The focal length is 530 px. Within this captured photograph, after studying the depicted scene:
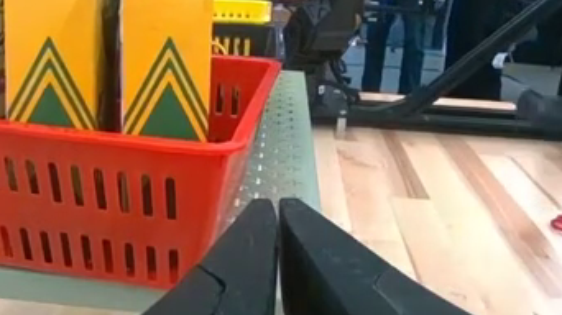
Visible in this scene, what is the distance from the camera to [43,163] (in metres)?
0.150

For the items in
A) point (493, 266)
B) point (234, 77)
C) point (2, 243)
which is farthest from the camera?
point (493, 266)

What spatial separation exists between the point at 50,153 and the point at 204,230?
0.165ft

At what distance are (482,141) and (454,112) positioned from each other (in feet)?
0.257

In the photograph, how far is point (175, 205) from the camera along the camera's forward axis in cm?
15.5

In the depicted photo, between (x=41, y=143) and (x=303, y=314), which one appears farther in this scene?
(x=41, y=143)

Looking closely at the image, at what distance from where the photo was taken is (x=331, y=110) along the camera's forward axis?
30.32 inches

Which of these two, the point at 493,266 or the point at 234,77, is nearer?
the point at 234,77

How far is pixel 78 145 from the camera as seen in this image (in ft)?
0.475

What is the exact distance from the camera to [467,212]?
0.558 m

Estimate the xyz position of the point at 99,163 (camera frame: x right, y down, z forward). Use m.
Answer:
(-0.052, 0.002, 0.148)

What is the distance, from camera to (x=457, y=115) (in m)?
0.814

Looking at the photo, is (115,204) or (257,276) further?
(115,204)

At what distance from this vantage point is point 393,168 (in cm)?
64.9

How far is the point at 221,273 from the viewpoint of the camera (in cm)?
7.2

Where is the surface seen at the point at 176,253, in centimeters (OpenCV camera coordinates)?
(-3.3, 3.0, 16.6)

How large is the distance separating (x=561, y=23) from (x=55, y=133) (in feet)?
2.643

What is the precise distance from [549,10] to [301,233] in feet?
2.491

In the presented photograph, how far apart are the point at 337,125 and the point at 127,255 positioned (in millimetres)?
607

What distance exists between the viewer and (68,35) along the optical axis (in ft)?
0.480

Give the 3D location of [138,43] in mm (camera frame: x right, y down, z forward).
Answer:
(-41, -33, 150)

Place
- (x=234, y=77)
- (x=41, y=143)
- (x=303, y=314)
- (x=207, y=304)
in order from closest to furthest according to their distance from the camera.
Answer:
1. (x=207, y=304)
2. (x=303, y=314)
3. (x=41, y=143)
4. (x=234, y=77)

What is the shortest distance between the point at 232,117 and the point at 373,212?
320mm
